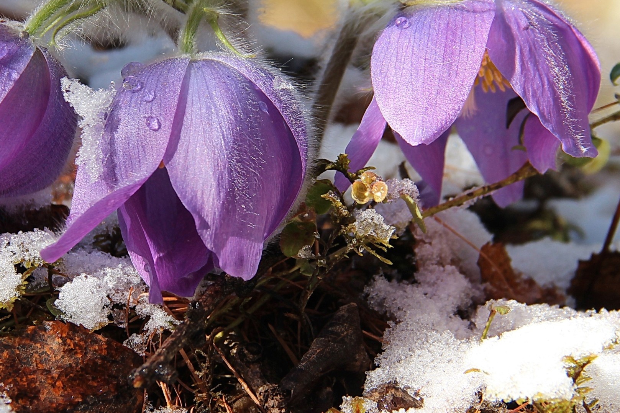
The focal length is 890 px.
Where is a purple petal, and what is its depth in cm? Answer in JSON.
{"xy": [233, 163], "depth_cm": 13.7}
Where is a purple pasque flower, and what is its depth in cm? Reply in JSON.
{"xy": [193, 168], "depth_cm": 13.7}
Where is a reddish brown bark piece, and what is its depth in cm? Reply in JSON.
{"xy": [58, 378], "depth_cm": 14.5}
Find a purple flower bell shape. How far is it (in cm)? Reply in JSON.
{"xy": [472, 60], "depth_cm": 15.2}
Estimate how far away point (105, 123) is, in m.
0.144
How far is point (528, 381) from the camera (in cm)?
14.1
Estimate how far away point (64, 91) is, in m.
0.155
